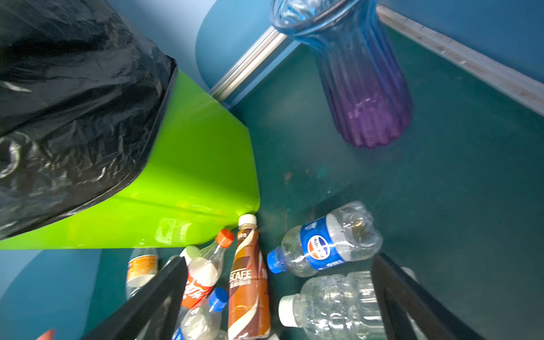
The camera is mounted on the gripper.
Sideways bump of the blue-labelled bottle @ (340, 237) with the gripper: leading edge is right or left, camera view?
right
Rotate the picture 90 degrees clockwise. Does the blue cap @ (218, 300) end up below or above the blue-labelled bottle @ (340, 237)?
above
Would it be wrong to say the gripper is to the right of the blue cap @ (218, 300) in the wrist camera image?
no
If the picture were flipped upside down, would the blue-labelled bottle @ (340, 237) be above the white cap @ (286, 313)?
no
